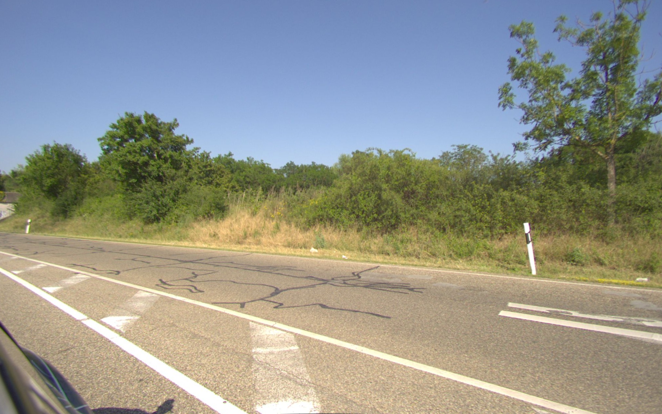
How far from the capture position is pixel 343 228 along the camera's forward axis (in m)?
14.6

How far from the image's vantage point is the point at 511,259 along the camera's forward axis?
31.1 ft

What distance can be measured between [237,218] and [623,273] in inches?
644

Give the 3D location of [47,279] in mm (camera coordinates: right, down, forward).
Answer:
(-6367, 1646, 7877)

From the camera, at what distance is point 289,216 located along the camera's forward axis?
658 inches

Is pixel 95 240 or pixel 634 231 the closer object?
pixel 634 231

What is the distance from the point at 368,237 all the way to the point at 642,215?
8.22 meters

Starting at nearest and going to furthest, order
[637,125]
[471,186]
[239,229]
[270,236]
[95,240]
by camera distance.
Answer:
[637,125] < [471,186] < [270,236] < [239,229] < [95,240]

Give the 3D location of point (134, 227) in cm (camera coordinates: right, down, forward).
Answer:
(-1292, 140, 2317)

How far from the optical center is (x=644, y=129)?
9.26 m

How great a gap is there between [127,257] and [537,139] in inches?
605

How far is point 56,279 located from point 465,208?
11.7 m

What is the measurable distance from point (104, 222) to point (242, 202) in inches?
576

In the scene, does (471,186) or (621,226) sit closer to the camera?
(621,226)

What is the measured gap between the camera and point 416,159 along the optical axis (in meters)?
14.0

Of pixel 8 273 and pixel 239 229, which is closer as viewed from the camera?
pixel 8 273

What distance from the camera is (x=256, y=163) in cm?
6396

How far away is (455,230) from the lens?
11811mm

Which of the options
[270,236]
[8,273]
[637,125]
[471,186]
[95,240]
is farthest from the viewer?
[95,240]

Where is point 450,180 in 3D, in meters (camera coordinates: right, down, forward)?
(4.85, -0.96, 13.41)

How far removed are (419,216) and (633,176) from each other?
21.6 feet

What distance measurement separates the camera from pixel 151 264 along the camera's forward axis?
33.6 feet

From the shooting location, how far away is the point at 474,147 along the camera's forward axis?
1657 inches
